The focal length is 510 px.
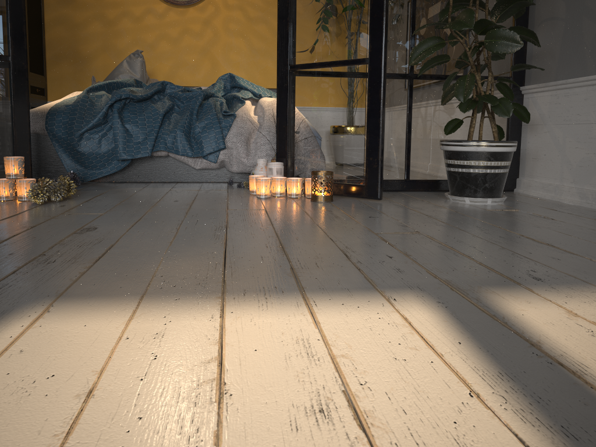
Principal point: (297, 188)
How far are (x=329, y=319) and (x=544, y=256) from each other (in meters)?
0.78

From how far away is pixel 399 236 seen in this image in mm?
1619

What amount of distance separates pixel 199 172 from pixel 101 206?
1086 millimetres

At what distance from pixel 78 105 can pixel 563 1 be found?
2717 millimetres

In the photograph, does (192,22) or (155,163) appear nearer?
(155,163)

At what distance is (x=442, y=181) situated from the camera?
9.54 ft

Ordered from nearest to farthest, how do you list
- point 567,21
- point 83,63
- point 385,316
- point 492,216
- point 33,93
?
point 385,316 < point 492,216 < point 567,21 < point 33,93 < point 83,63

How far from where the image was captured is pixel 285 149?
2.75m

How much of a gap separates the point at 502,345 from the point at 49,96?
524cm

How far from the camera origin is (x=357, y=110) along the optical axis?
2.47 m

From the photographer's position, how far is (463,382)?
0.67m

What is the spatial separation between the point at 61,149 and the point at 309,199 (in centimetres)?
160

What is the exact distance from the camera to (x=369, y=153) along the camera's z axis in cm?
243

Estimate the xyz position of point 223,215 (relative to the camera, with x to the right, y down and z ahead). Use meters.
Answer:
(-0.29, 0.10, 1.97)

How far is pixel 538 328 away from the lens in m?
0.86

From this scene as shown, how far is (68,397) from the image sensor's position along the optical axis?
0.61 metres

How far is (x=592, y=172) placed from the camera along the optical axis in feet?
7.76

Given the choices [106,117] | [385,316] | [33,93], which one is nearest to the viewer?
[385,316]

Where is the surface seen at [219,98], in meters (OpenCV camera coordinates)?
(-0.52, -0.59, 3.38)

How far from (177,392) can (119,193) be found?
2.15m

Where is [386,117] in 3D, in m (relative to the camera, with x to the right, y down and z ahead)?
(0.49, -0.39, 2.84)

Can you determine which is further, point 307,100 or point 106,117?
point 106,117

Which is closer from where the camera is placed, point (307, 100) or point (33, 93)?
point (307, 100)
